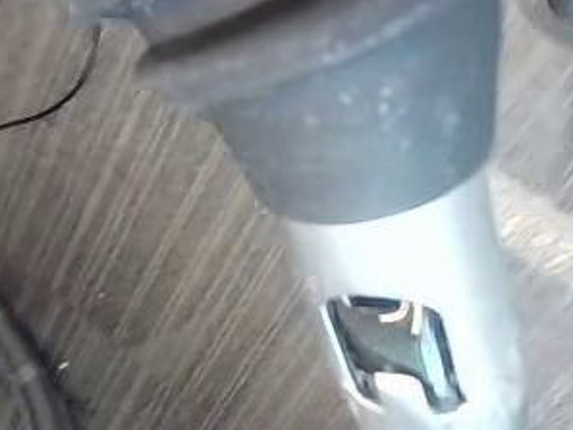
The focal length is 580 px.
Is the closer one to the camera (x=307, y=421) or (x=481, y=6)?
(x=481, y=6)

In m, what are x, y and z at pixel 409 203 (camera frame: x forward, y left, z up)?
(0.071, -0.014, 0.002)

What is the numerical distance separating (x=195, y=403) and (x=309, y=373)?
0.543 feet

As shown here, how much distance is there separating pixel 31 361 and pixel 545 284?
0.62 m

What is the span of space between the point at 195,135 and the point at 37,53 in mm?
227

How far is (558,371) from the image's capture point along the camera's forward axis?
2.232 feet

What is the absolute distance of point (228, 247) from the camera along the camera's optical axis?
680 millimetres

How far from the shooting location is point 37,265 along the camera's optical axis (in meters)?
0.77

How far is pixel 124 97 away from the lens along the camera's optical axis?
25.33 inches

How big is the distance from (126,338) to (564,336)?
0.49 m

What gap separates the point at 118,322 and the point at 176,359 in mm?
89

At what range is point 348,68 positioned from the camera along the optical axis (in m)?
0.06

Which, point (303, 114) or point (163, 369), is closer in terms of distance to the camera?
point (303, 114)

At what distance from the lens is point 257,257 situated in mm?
676

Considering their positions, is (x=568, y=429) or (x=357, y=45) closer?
(x=357, y=45)

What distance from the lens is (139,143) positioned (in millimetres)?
661

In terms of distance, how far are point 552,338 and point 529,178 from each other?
170mm

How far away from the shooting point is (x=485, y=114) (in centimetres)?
8.5

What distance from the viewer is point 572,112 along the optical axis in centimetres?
59.4

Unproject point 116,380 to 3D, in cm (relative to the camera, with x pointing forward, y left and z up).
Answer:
(79.9, 23.1, -22.5)

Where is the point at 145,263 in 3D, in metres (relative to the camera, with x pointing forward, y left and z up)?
(0.719, 0.174, -0.061)
